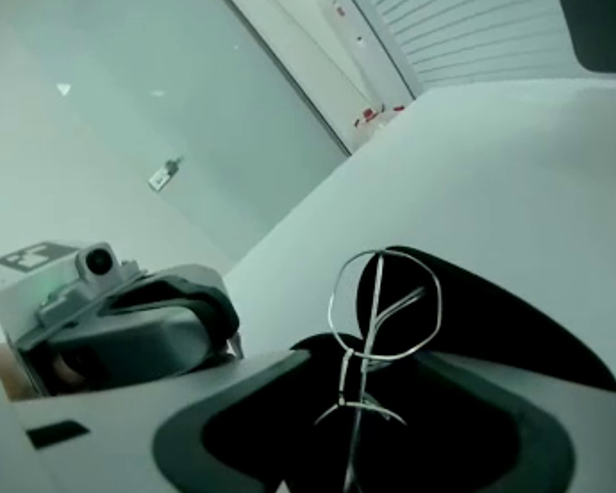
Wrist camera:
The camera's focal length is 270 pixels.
Q: what is distance of pixel column 290, row 108 to the camera
Use feet.
A: about 4.1 feet
Q: Tell me the distance between the camera and pixel column 459, row 243. Use feet.
A: about 0.6 feet
Q: Which is nearer in depth, pixel column 313, row 109 or pixel column 557, row 217?
A: pixel column 557, row 217
Q: Any idea how far pixel column 200, row 249 is from pixel column 290, row 108 (feet)?
A: about 2.9 feet
Q: What's the as-the-crow-flies distance from pixel column 184, row 311 to pixel column 459, row 243 (feet)?
A: about 0.6 feet
Q: Which is closest to the camera between pixel column 184, row 311 and pixel column 200, row 249?
A: pixel column 184, row 311
